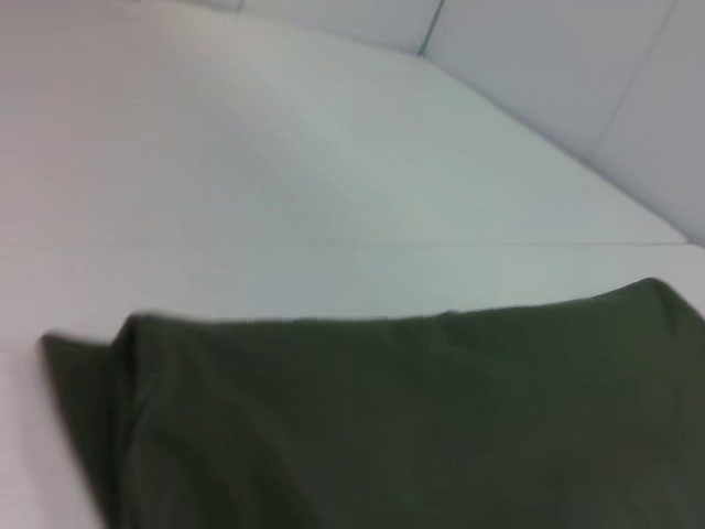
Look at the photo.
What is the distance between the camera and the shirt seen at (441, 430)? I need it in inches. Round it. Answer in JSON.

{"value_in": 14}

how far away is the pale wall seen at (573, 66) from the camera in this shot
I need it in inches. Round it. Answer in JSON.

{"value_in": 38}

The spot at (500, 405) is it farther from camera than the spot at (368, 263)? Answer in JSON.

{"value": false}

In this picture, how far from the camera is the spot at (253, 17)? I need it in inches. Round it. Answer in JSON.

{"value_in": 38}

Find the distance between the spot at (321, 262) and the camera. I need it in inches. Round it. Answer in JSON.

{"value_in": 18}

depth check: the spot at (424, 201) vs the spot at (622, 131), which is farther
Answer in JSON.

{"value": "spot at (622, 131)"}

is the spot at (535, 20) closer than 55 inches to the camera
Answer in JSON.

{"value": true}

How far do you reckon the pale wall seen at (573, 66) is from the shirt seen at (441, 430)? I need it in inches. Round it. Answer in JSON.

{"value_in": 30}

